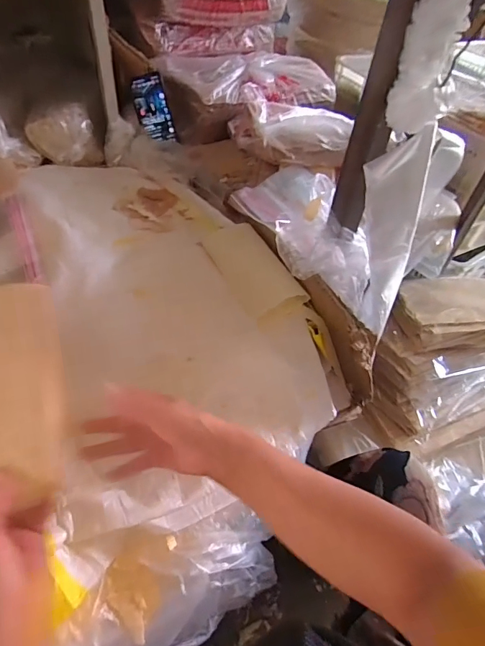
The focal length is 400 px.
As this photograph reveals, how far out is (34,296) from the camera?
0.49 metres

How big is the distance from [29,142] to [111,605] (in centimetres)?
87.8

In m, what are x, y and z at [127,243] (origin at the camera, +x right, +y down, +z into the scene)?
(-0.212, -0.147, 0.743)

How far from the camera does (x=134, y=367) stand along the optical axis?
601 millimetres

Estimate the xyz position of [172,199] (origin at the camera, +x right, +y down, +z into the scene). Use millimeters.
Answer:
(-148, -260, 847)

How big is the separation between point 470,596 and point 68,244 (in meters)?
0.72

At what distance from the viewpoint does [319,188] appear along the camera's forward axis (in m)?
0.67

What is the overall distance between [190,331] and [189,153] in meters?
0.48

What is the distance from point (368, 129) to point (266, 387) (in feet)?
1.21

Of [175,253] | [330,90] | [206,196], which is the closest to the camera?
[175,253]

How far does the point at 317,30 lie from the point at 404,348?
1.36 m

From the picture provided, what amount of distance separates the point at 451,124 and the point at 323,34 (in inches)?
31.97

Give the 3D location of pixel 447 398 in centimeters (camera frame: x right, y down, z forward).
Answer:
(43.0, 15.8, 84.6)

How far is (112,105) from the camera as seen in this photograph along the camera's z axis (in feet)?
2.79

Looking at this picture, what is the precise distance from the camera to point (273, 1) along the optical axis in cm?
111.6

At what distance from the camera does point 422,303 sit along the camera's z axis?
844 mm

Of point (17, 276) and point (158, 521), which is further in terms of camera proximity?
point (17, 276)

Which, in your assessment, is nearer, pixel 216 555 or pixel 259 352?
pixel 216 555

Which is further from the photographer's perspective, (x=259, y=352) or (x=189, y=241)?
(x=189, y=241)

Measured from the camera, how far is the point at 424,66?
1.351ft

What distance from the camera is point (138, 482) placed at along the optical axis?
0.48m

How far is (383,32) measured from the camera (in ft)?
1.43

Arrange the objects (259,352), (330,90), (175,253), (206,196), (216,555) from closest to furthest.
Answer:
1. (216,555)
2. (259,352)
3. (175,253)
4. (206,196)
5. (330,90)
